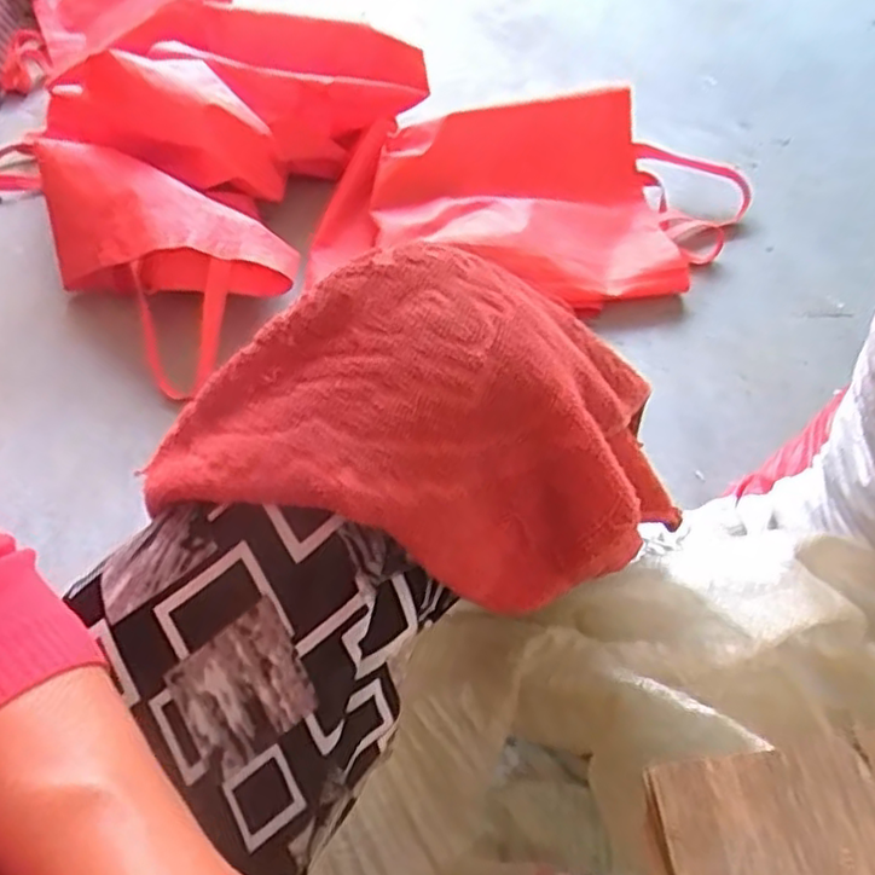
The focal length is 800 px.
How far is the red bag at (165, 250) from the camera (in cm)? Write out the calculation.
Endpoints: (33, 145), (223, 318)
Real size ≈ 31.2 cm
Apparent size = √((223 - 33)² + (318 - 145)²) = 257 px
Distance = focal length · real size / apparent size = 800 · 31.2 / 257 = 97.1 cm
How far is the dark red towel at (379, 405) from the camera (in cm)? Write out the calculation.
Endpoints: (201, 388), (680, 524)
Real size ≈ 23.8 cm
Apparent size = √((680 - 201)² + (524 - 388)²) = 498 px
Distance = focal length · real size / apparent size = 800 · 23.8 / 498 = 38.2 cm
